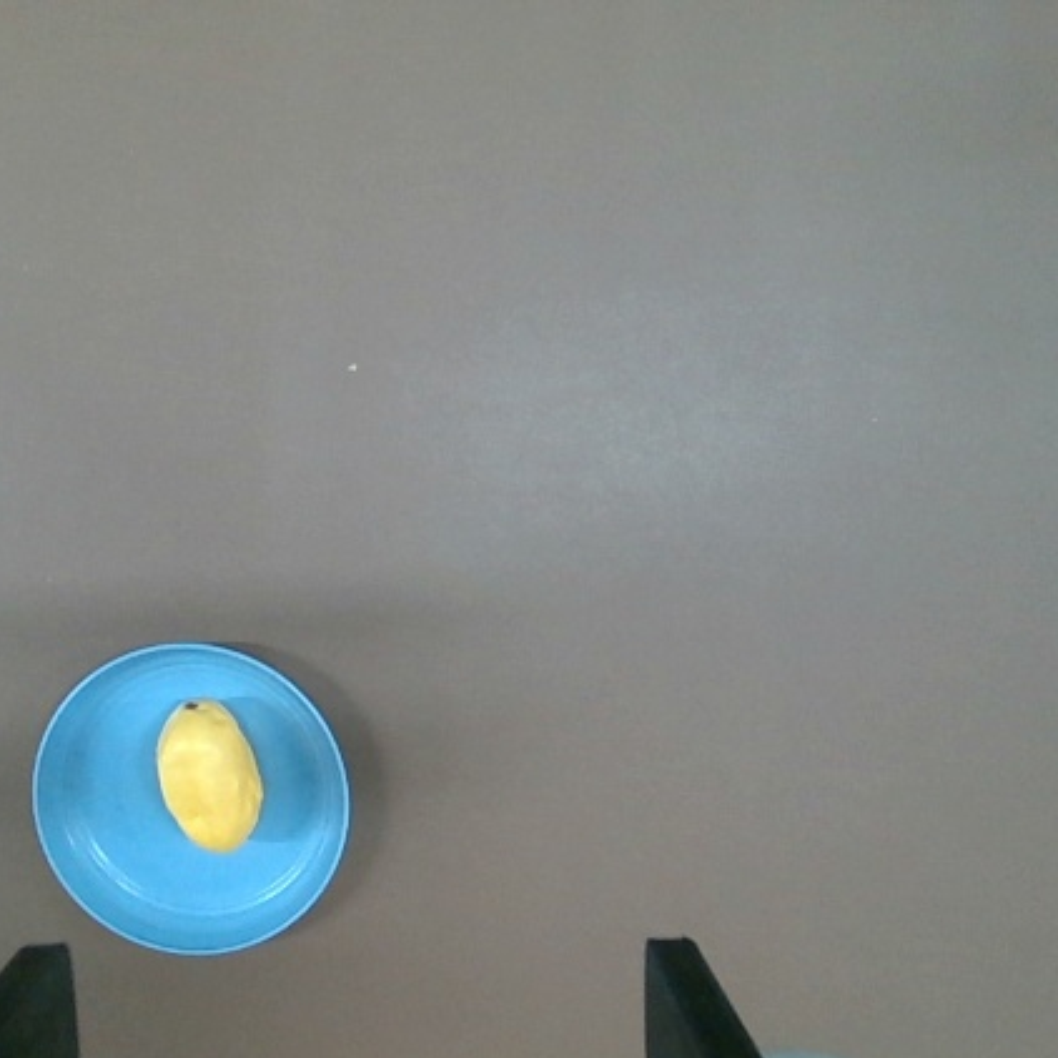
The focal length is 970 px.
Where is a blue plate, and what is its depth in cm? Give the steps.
Position in the image: (171, 896)
Edges: (33, 799), (347, 799)
Size in the image = 347 - 33 = 314 px
Actual size: about 19.6 cm
Depth = focal length * actual size / size in the image = 970 * 19.6 / 314 = 60.5 cm
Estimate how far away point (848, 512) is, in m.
0.58
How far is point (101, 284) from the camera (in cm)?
58.8
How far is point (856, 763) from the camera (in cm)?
59.7
